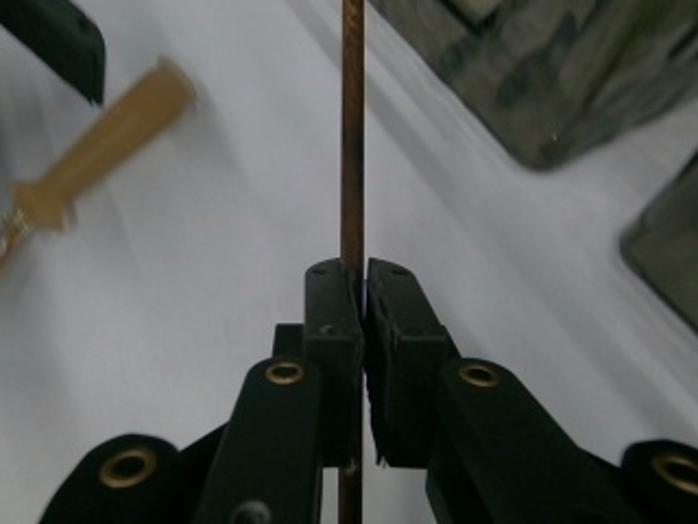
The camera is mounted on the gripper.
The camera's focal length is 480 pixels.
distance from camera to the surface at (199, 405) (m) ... 0.138
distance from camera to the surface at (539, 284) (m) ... 0.153
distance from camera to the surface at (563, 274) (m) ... 0.154
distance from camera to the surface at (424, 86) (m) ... 0.194
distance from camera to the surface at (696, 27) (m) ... 0.135
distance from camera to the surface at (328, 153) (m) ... 0.180
